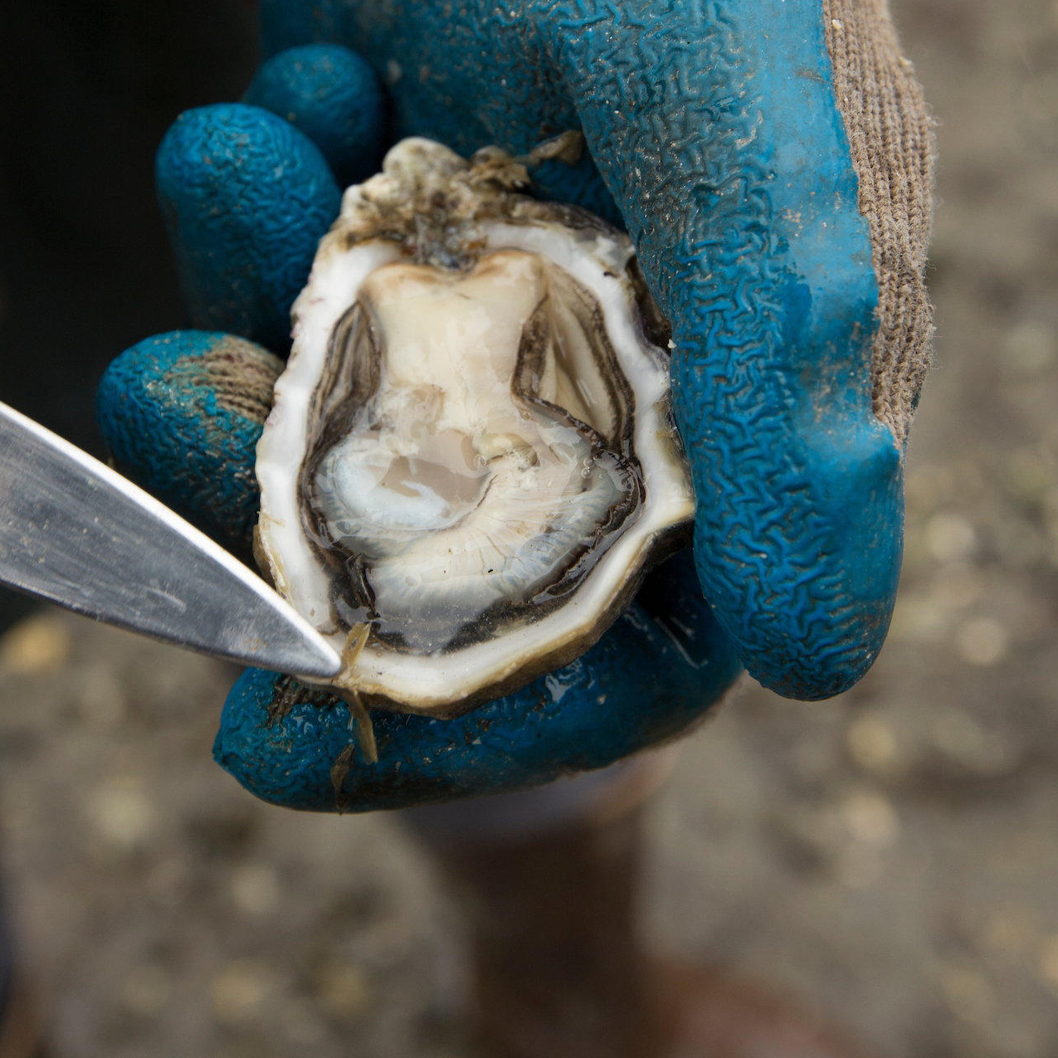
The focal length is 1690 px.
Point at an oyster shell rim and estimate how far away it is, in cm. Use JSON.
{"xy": [650, 446], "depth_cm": 24.3}
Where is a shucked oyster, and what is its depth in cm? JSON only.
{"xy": [466, 436], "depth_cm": 26.1}
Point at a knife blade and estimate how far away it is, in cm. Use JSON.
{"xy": [30, 507], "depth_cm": 21.8}
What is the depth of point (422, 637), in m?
0.24
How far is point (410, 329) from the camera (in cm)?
26.9
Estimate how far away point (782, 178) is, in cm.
21.3
